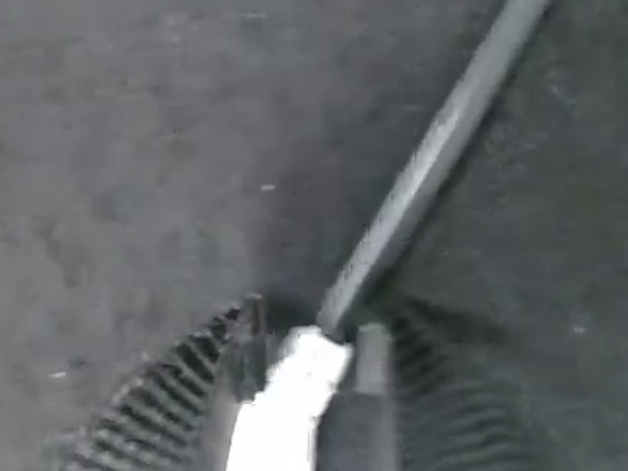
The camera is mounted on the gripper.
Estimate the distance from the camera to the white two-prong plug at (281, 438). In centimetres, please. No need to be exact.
12

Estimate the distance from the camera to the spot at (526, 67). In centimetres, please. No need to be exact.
10

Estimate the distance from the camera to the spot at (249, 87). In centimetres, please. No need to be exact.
11

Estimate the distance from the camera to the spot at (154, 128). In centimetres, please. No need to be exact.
11

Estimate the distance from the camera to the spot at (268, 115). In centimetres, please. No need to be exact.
11

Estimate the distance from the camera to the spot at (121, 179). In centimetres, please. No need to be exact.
12

